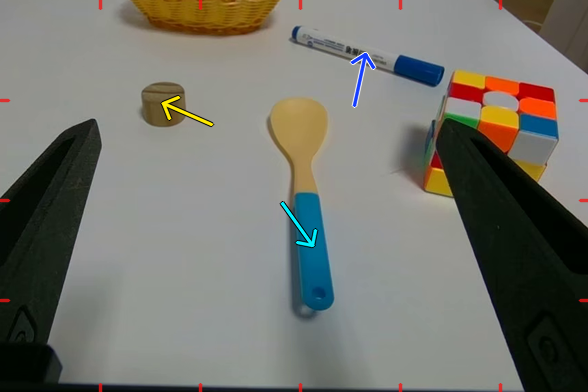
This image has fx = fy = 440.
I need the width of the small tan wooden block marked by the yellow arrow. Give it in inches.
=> A gripper closing on the small tan wooden block marked by the yellow arrow needs an opening of about 1.2 in.
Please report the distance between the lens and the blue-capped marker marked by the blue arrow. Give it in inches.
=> In camera coordinates, the blue-capped marker marked by the blue arrow has a depth of 15.6 in.
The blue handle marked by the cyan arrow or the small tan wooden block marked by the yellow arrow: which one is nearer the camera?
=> From the camera's viewpoint, the closer of the blue handle marked by the cyan arrow and the small tan wooden block marked by the yellow arrow is the blue handle.
